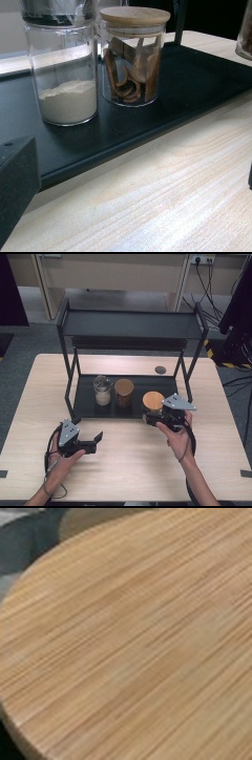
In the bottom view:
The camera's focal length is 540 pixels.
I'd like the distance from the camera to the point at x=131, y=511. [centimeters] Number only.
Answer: 21.1
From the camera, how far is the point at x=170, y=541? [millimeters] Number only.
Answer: 74
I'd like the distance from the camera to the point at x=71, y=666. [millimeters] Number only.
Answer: 58
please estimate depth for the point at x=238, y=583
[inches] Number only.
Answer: 2.6
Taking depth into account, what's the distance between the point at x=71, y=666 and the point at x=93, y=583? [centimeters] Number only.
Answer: 1.4
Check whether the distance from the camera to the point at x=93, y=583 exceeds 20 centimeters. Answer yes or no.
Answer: no
